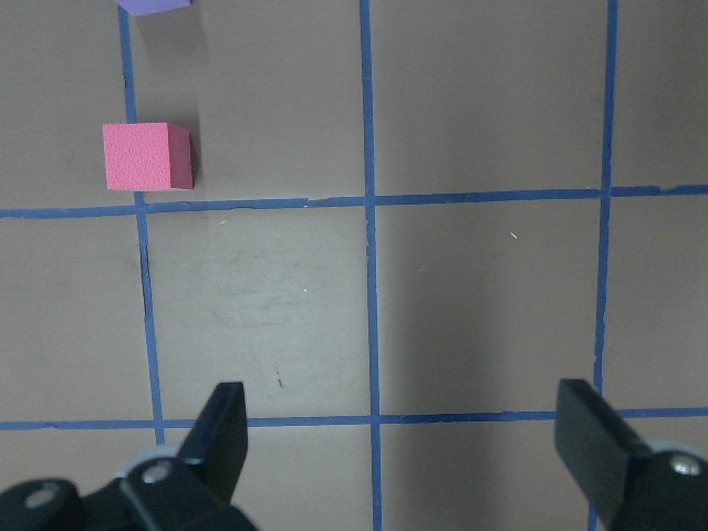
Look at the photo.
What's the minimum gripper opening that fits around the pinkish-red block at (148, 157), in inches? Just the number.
3.0
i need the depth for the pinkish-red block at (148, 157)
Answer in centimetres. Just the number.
47.0
